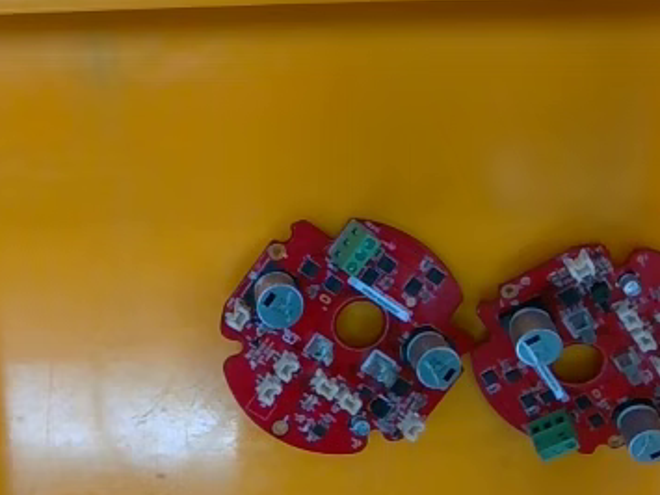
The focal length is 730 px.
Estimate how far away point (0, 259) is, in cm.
27.0
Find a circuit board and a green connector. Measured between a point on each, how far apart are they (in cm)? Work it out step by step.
Circuit board: at (298, 376), depth ≈ 27.0 cm
Green connector: at (551, 438), depth ≈ 28.5 cm
Offset across the image ≈ 10.4 cm
Depth offset = 28.5 − 27.0 = 1.5 cm
Distance = √(offset across the image² + depth offset²) = √(10.4² + 1.5²) = 10.5 cm
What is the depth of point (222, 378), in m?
0.286
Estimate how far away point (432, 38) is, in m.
0.244
